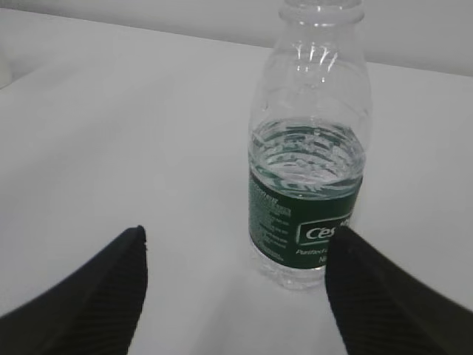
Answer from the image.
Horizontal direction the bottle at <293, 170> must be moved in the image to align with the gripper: left.
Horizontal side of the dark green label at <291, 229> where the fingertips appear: left
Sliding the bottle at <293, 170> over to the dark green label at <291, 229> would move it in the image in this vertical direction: down.
